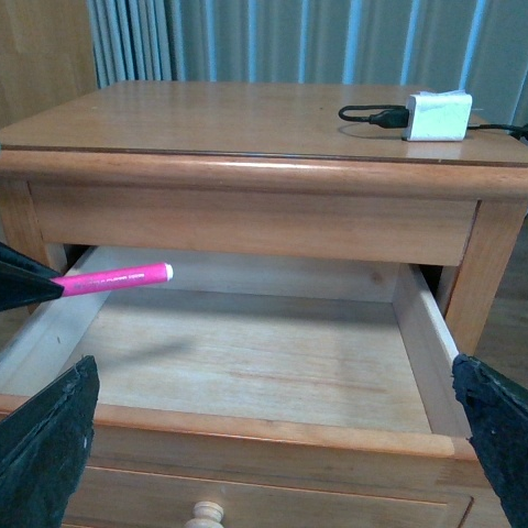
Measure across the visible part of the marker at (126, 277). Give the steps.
Actual span: about 7.6 cm
Opposite edges: (63, 287), (172, 271)
Span in the image = sqrt((172 - 63)^2 + (287 - 271)^2) = 110 px
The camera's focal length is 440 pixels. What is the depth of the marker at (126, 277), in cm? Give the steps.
Distance from the camera = focal length * actual span / span in the image = 440 * 7.6 / 110 = 30.4 cm
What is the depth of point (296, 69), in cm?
116.4
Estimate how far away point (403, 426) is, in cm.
35.8
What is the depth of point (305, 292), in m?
0.507
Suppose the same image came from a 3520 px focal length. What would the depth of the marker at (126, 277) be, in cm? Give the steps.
Distance from the camera = focal length * actual span / span in the image = 3520 * 7.6 / 110 = 243.2 cm
